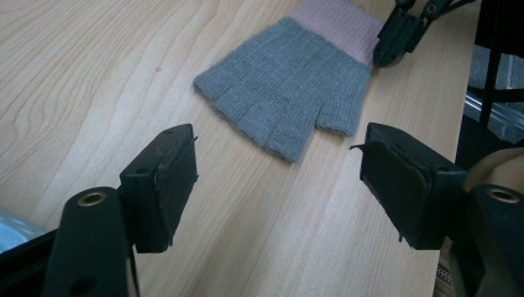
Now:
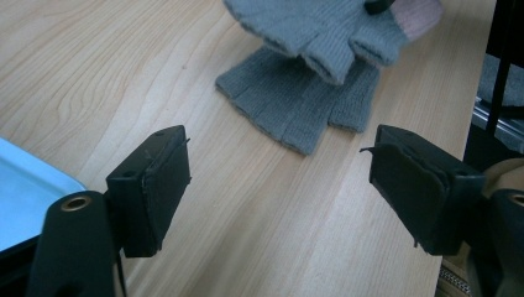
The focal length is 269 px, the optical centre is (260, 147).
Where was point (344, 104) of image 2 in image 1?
[332, 103]
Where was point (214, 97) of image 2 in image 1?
[192, 101]
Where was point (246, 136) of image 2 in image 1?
[229, 144]
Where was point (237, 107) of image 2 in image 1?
[218, 110]
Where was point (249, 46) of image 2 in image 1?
[229, 43]
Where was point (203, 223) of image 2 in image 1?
[185, 243]
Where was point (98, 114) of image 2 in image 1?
[62, 127]
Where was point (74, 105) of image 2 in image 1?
[34, 118]
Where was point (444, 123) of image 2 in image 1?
[435, 118]
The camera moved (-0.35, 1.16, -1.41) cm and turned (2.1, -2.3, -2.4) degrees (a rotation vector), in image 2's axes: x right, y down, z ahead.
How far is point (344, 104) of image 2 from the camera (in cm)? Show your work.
Match in image 1: (332, 103)
Lens distortion: small
Without the rotation = (332, 103) rotated by (-2.1, 2.3, 2.4) degrees = (345, 116)
Disparity in y = 116 - 104 = 12 px
Pixels from centre = 116 - 147 = -31 px
Depth = (focal length * move down - pixels from centre * move ahead) / disparity = (269 * 1.16 - (-31) * (-1.41)) / 12 = (312.04 - 43.71) / 12 = 268.33 / 12 = 22.4 cm
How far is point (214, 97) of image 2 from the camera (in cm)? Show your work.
Match in image 1: (192, 101)
Lens distortion: small
Without the rotation = (192, 101) rotated by (-2.1, 2.3, 2.4) degrees = (205, 109)
Disparity in y = 109 - 97 = 12 px
Pixels from centre = 109 - 147 = -38 px
Depth = (focal length * move down - pixels from centre * move ahead) / disparity = (269 * 1.16 - (-38) * (-1.41)) / 12 = (312.04 - 53.58) / 12 = 258.46 / 12 = 21.5 cm
